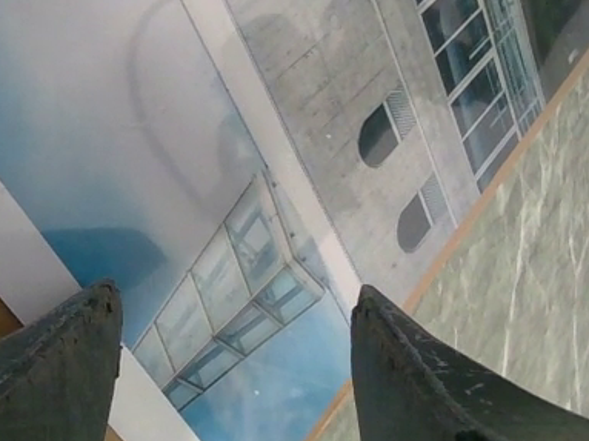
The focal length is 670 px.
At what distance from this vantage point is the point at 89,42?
0.142 meters

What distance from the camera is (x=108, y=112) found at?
147mm

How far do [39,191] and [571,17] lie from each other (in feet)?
0.857

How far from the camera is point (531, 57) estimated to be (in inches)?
11.13

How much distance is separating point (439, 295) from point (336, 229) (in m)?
0.077

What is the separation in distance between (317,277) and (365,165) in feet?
0.130

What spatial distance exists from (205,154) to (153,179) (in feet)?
0.054

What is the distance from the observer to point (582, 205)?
35.4 centimetres

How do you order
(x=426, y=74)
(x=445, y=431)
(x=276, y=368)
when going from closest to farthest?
1. (x=445, y=431)
2. (x=276, y=368)
3. (x=426, y=74)

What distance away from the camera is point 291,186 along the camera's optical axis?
191mm

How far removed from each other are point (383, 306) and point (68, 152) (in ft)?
0.244

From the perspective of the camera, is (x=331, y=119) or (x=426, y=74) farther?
(x=426, y=74)

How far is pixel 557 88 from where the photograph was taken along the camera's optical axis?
30.2 centimetres

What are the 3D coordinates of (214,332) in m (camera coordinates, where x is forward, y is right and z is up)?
(0.178, -0.022, -0.030)

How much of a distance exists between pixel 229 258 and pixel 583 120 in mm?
240

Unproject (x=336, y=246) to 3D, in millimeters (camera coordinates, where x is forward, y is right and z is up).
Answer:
(209, 13, -8)

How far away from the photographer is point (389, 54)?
0.216 m

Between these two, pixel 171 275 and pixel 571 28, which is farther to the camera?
pixel 571 28

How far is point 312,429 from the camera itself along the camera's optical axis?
0.709 ft

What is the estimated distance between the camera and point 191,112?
0.163m

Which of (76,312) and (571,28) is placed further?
(571,28)

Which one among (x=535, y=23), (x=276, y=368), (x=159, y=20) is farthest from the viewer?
(x=535, y=23)

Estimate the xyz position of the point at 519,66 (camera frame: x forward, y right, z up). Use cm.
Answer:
(27.7, 9.2, 6.3)
